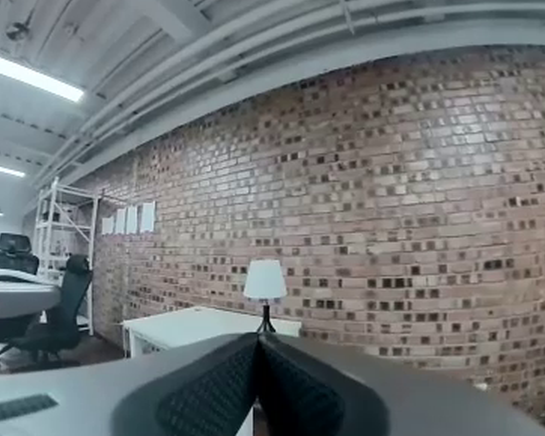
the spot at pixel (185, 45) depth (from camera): 130.9 cm
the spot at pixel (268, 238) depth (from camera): 137.4 cm
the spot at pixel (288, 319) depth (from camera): 124.6 cm
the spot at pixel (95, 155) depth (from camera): 278.2 cm
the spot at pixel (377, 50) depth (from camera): 120.8 cm
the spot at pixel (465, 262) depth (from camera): 90.4 cm
